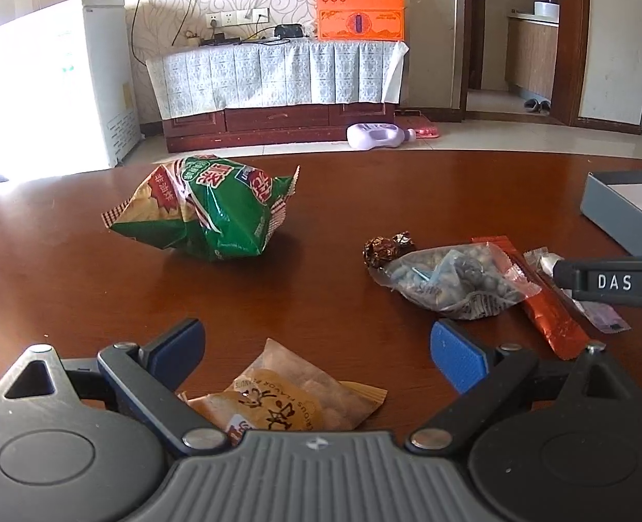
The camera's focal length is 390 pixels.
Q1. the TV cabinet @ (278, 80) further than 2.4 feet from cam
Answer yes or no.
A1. yes

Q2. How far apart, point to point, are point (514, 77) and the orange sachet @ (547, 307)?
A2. 12.5 feet

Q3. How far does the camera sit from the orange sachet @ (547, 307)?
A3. 0.7 feet

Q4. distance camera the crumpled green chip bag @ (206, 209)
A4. 0.8 feet

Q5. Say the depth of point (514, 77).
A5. 10.1 feet

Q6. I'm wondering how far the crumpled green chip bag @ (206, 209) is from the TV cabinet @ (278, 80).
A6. 5.4 feet

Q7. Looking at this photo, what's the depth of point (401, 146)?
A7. 6.0 feet

